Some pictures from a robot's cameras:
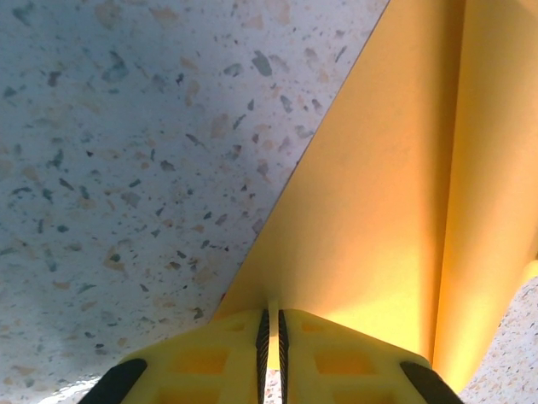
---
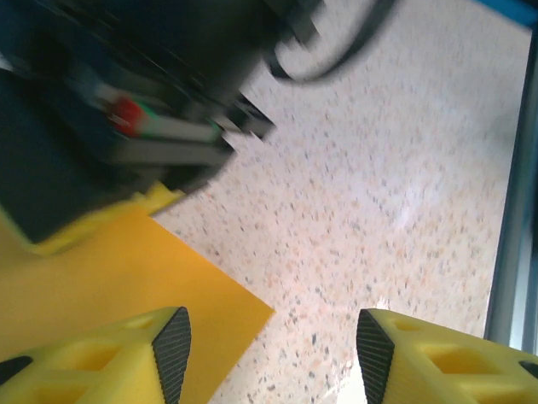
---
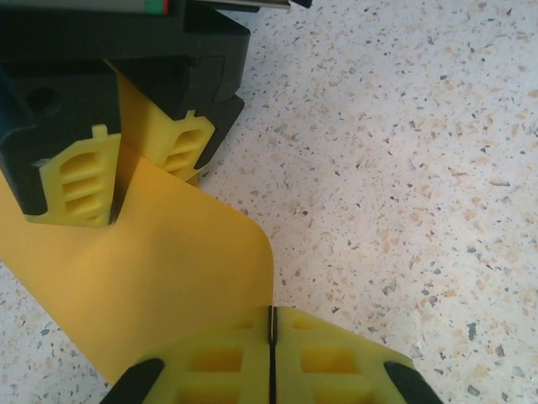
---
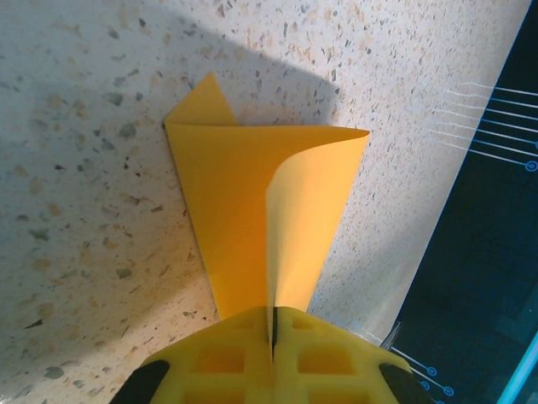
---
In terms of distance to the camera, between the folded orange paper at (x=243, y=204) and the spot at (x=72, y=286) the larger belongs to the folded orange paper at (x=243, y=204).
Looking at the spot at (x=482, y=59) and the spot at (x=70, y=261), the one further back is the spot at (x=482, y=59).
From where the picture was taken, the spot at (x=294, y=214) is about 10.8 centimetres away.
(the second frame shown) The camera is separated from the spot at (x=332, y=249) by 21.3 centimetres.
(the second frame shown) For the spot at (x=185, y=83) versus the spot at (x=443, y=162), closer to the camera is the spot at (x=185, y=83).
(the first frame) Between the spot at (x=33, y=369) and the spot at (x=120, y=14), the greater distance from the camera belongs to the spot at (x=33, y=369).
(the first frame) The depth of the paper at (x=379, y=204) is 8.8 centimetres.
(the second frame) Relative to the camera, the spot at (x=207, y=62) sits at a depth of 9.8 centimetres.
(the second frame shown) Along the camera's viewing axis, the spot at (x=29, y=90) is 10.5 centimetres out.
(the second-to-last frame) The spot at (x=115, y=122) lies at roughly 8.3 centimetres from the camera.
